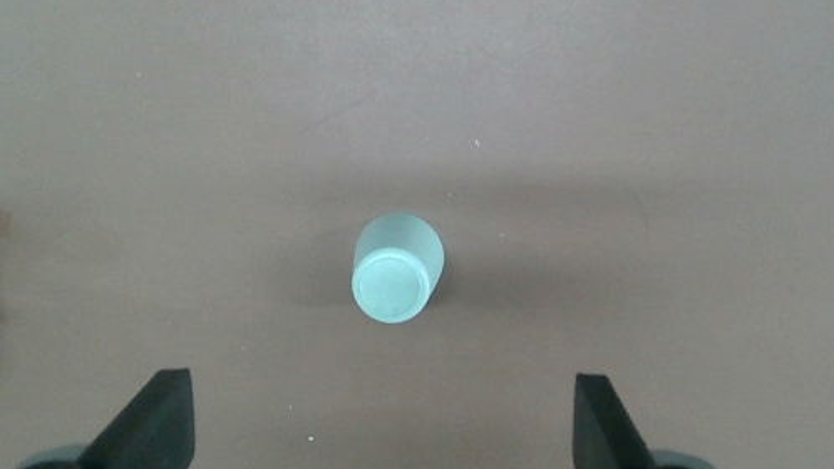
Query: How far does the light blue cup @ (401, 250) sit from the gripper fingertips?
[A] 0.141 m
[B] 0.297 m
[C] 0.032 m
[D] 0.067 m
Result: B
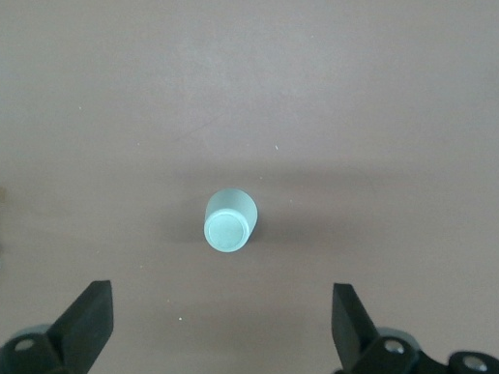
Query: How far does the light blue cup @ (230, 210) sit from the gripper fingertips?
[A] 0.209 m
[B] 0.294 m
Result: B
